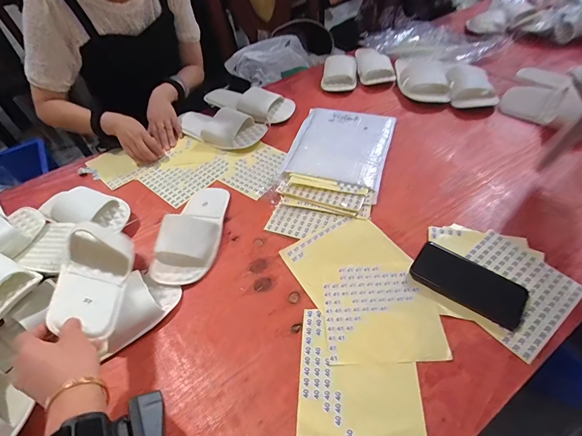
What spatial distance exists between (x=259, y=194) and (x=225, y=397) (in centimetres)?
38.0

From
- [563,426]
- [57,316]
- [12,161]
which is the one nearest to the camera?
[57,316]

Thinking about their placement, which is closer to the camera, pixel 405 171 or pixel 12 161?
pixel 405 171

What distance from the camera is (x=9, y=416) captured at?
0.399 meters

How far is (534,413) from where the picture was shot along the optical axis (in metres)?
0.885

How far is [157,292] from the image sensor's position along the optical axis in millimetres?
531

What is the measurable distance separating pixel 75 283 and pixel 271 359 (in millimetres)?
285

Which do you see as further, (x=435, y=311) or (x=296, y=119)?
(x=296, y=119)

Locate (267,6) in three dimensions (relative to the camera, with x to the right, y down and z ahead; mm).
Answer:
(-82, -732, 1130)

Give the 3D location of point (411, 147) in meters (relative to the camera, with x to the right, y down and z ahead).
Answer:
(0.273, -0.160, 0.743)

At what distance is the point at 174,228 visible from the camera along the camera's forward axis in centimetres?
56.1

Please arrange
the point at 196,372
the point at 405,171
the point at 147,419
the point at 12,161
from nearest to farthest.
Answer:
1. the point at 147,419
2. the point at 196,372
3. the point at 405,171
4. the point at 12,161

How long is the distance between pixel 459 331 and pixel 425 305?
0.056 metres

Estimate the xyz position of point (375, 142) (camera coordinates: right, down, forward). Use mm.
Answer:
(192, -174, 748)

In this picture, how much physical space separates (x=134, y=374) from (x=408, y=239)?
0.488 meters

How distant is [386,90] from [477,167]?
34.2 cm

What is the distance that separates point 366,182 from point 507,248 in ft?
0.888

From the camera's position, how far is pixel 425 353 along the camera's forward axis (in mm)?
456

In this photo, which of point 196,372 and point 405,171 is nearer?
point 196,372

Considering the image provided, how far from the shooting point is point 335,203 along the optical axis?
0.638m

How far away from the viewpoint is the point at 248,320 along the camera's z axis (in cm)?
49.5

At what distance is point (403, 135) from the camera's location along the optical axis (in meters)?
0.780

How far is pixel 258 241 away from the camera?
609mm
